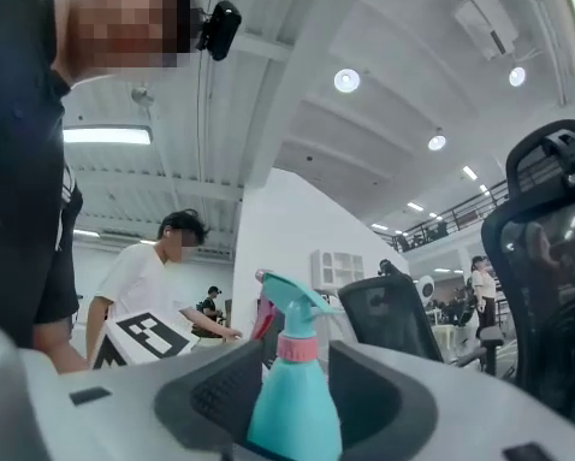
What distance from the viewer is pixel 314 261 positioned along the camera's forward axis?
9.790ft

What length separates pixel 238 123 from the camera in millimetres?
1767

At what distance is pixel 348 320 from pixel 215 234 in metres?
3.84

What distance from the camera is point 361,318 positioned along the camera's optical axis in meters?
0.73

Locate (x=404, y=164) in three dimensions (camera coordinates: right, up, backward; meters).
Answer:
(3.589, 2.132, -4.938)

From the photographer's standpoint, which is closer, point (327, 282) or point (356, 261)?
point (327, 282)

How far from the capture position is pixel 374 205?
572.9cm

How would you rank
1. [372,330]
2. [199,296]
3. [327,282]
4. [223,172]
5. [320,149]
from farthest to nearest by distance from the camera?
[320,149] → [199,296] → [327,282] → [223,172] → [372,330]

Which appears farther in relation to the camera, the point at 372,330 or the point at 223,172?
the point at 223,172

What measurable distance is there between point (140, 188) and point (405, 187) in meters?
6.49

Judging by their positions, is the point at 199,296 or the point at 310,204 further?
the point at 199,296

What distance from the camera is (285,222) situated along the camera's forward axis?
10.054 ft

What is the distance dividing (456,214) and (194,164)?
6366mm

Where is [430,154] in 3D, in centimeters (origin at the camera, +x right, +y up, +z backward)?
(406.3, 230.3, -428.8)

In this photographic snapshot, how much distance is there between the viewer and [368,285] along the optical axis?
63.2 cm

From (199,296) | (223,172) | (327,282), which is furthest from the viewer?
(199,296)

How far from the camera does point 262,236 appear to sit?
2060 mm

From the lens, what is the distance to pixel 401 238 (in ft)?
18.86

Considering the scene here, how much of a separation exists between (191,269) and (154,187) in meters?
2.45

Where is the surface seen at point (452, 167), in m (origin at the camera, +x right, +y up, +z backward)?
(4.486, 1.853, -3.844)

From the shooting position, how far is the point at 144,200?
292.6 centimetres

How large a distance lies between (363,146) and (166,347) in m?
5.36

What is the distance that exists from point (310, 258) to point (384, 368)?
297.0 cm
